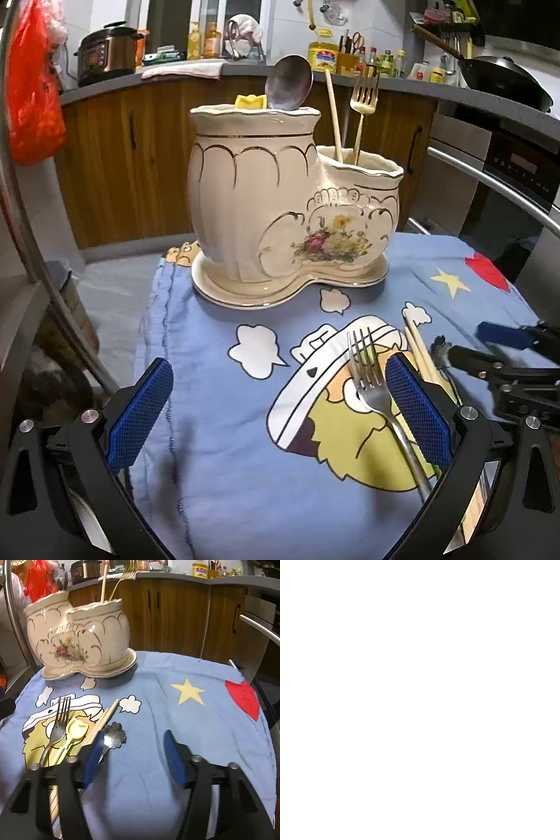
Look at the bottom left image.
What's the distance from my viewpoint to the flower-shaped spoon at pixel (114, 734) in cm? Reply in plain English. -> That's 13.8cm.
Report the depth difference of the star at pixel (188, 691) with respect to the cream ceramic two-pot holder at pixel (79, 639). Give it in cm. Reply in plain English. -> The star at pixel (188, 691) is 3.5cm farther back.
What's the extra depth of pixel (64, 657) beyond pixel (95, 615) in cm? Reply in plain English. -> The gap is 4.5cm.
